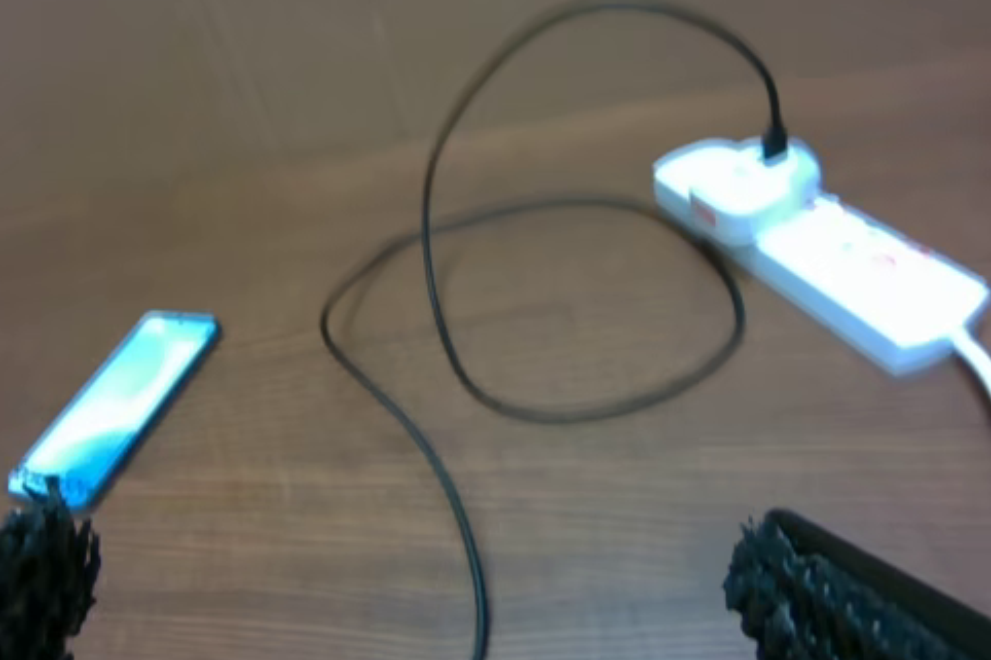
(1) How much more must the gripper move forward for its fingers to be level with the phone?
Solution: approximately 10.6 inches
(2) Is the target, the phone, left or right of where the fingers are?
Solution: left
